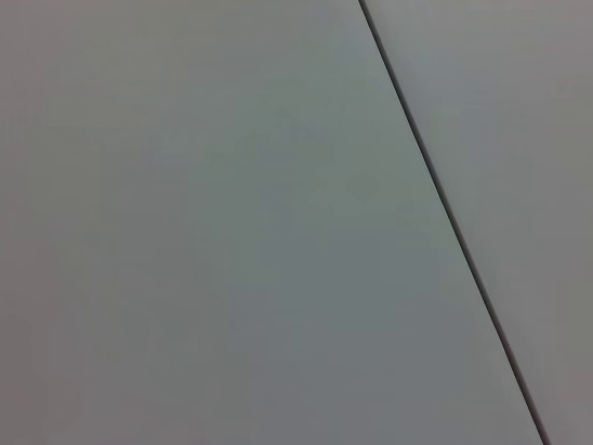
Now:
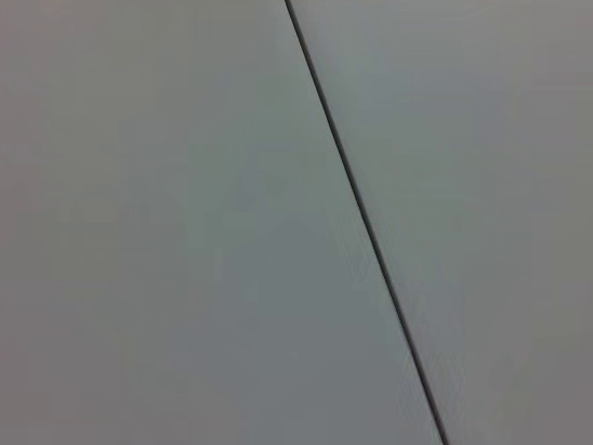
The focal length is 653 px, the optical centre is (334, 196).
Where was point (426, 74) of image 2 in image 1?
[504, 58]
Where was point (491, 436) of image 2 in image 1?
[588, 427]
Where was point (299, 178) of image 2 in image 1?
[377, 168]
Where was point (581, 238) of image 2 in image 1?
out of view
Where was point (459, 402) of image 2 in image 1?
[553, 392]
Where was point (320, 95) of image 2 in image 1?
[395, 84]
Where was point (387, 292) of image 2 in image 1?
[473, 281]
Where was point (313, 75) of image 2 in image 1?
[387, 64]
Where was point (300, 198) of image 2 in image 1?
[379, 188]
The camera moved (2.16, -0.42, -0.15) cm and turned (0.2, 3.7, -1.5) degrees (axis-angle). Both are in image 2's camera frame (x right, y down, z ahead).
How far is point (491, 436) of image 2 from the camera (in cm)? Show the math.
Match in image 1: (588, 427)
Lens distortion: small
Without the rotation = (588, 427) rotated by (-0.2, -3.7, 1.5) degrees = (535, 430)
Shift in x = 535 - 491 = 44 px
Pixels from centre = 535 - 334 = 201 px
Depth = (focal length * move right - pixels from centre * move ahead) / shift = (653 * 2.16 - 201 * (-0.15)) / 44 = (1410.48 - (-30.15)) / 44 = 1440.63 / 44 = 32.7 cm
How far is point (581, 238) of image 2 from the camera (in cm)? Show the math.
Match in image 1: out of view, so can't triangulate
Depth: about 37.1 cm
